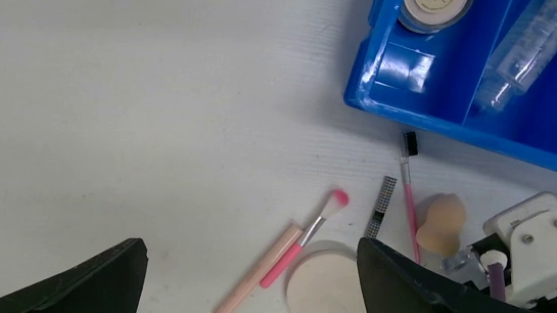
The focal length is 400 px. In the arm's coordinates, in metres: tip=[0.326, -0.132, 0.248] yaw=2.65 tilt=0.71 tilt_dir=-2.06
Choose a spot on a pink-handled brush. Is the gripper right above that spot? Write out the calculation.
Pink-handled brush: at (339, 198)
Going straight down, the gripper lands at: (260, 174)
Offset right in the image ≈ 0.075 m
Offset up in the image ≈ -0.023 m
Image right, in the arm's axes = (cos(yaw), sin(yaw)) = (cos(2.65), sin(2.65)) = (-0.882, 0.472)
Image up, in the arm's axes = (-sin(yaw), cos(yaw)) = (-0.472, -0.882)
Move = offset right × image right + offset up × image up = 0.075 × (-0.882, 0.472) + (-0.023) × (-0.472, -0.882) = (-0.055, 0.056) m
Goal = tip + move = (0.326, -0.132) + (-0.055, 0.056) = (0.271, -0.076) m
Length of the move = √((-0.055)² + 0.056²) = 0.078 m
Lined up (within 0.02 m)? 0.078 ≥ 0.02, so no
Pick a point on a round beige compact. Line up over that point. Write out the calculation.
Round beige compact: at (324, 291)
Going straight down, the gripper lands at: (260, 174)
Offset right in the image ≈ 0.061 m
Offset up in the image ≈ -0.114 m
Image right, in the arm's axes = (cos(yaw), sin(yaw)) = (cos(2.65), sin(2.65)) = (-0.882, 0.472)
Image up, in the arm's axes = (-sin(yaw), cos(yaw)) = (-0.472, -0.882)
Move = offset right × image right + offset up × image up = 0.061 × (-0.882, 0.472) + (-0.114) × (-0.472, -0.882) = (0.000, 0.129) m
Goal = tip + move = (0.326, -0.132) + (0.000, 0.129) = (0.326, -0.003) m
Length of the move = √(0.000² + 0.129²) = 0.129 m
Lined up to begin with (within 0.02 m)? 0.129 ≥ 0.02, so no
